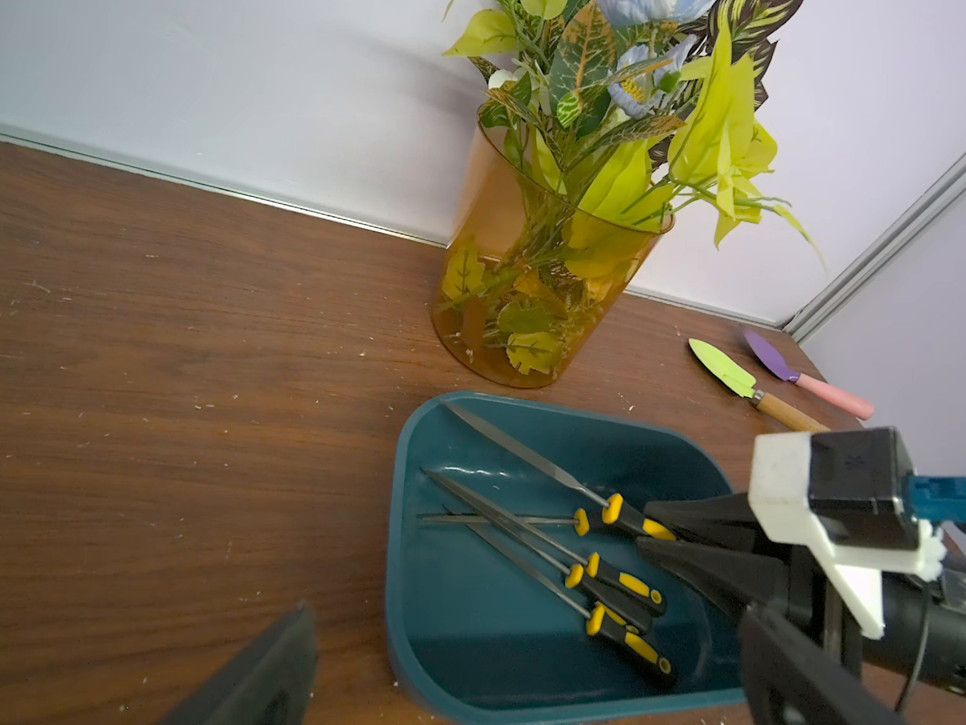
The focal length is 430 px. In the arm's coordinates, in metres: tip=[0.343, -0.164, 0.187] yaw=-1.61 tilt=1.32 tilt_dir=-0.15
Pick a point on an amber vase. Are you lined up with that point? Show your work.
Amber vase: pixel (541, 266)
Going straight down, the gripper lands: below the image
Offset right in the image ~ 0.041 m
Offset up in the image ~ 0.257 m
Image right, in the arm's axes = (cos(yaw), sin(yaw)) = (cos(-1.61), sin(-1.61)) = (-0.039, -0.999)
Image up, in the arm's axes = (-sin(yaw), cos(yaw)) = (0.999, -0.039)
Move = offset right * image right + offset up * image up = 0.041 * (-0.039, -0.999) + 0.257 * (0.999, -0.039) = (0.255, -0.051) m
Target = tip + move = (0.343, -0.164) + (0.255, -0.051) = (0.598, -0.215) m
Distance to move = sqrt(0.255**2 + (-0.051)**2) = 0.260 m
Lined up (within 0.02 m)? 0.260 >= 0.02, so no
